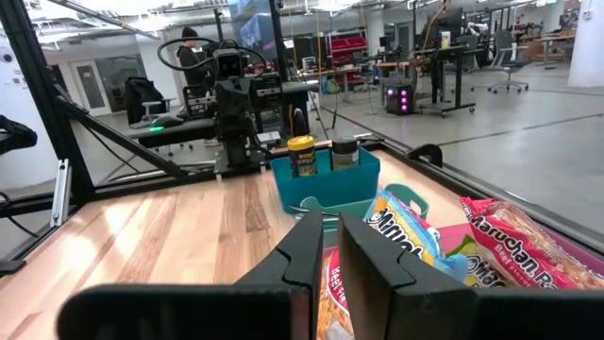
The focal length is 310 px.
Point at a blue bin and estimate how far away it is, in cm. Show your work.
Pixel: (343, 187)
Opposite edges: (277, 187), (380, 169)
Size in pixels = sqrt((380 - 277)^2 + (187 - 169)^2) = 105 px
Actual size: about 17.8 cm
Distance = focal length * actual size / size in pixels = 310 * 17.8 / 105 = 52.6 cm
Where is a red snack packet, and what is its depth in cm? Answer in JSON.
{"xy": [521, 250], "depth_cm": 19.5}
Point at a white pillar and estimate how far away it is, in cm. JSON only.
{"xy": [28, 164], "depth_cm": 317.8}
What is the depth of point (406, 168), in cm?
65.2
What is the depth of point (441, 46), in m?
4.298
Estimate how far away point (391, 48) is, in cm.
496.5
